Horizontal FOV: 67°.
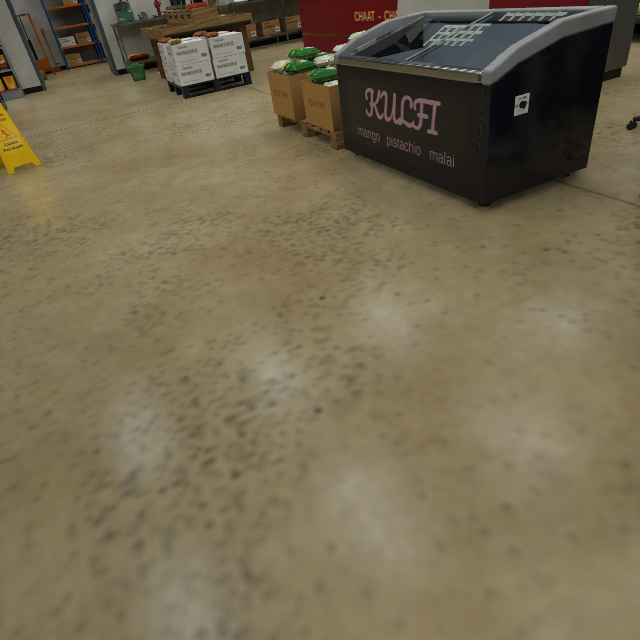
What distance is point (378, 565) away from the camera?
1.135m

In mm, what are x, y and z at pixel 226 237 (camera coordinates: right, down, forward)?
(-533, -470, 2758)

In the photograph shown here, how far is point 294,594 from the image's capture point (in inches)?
43.58

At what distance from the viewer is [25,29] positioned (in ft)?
39.993

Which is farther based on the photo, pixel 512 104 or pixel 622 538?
pixel 512 104

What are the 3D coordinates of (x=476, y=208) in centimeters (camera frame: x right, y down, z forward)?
(84.9, -60.5, 262.8)

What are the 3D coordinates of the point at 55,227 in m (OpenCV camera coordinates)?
(-1.783, -0.624, 3.264)

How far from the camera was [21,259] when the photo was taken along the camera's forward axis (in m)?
2.897

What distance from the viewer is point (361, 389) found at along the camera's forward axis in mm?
1617

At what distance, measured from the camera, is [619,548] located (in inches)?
43.04

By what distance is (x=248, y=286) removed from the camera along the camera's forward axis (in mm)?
2273

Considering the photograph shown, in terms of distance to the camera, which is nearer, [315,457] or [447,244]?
[315,457]

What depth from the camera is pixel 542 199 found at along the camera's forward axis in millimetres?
2609

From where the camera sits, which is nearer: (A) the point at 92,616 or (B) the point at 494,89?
(A) the point at 92,616

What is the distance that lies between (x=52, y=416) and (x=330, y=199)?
1.975 m

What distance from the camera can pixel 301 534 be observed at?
1224 mm

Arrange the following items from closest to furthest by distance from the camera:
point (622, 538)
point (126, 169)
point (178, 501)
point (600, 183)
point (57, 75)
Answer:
1. point (622, 538)
2. point (178, 501)
3. point (600, 183)
4. point (126, 169)
5. point (57, 75)

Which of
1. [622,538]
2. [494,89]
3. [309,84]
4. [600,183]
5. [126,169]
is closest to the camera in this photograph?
[622,538]

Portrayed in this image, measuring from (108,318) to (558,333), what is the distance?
1876 millimetres

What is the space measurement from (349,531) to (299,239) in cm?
170.7

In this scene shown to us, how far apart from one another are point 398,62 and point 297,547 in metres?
2.590

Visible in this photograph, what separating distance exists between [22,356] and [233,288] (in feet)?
3.061

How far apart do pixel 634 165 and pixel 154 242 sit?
9.288 feet
